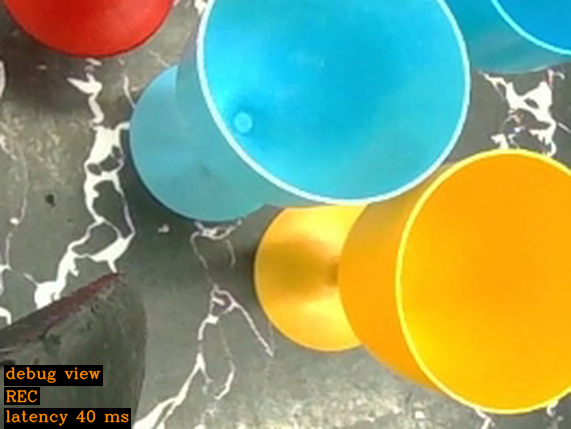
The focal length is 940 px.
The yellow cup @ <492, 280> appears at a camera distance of 34.5 cm.
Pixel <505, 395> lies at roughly 29.8 cm from the camera.
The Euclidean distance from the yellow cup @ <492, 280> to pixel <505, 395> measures 5.8 cm.
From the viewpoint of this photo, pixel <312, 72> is 35.5 cm away.
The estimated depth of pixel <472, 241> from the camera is 34.9 cm.
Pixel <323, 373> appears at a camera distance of 44.4 cm.
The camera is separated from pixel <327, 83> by 35.3 cm.
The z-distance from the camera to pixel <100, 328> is 13.5 cm.
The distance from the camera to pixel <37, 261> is 41.1 cm.
